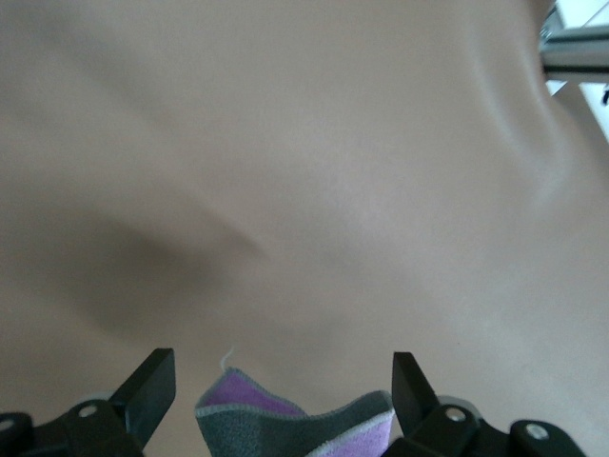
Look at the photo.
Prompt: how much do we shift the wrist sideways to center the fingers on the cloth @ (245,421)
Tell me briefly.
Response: Probably 2.6 cm left.

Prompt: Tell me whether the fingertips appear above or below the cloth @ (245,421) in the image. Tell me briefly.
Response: In the image, the fingertips are above the cloth @ (245,421).

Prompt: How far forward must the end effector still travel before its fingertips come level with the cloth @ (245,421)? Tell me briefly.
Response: The cloth @ (245,421): 4.9 cm.

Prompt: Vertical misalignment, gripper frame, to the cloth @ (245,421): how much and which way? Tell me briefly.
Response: Shift 5.4 cm down to line up.

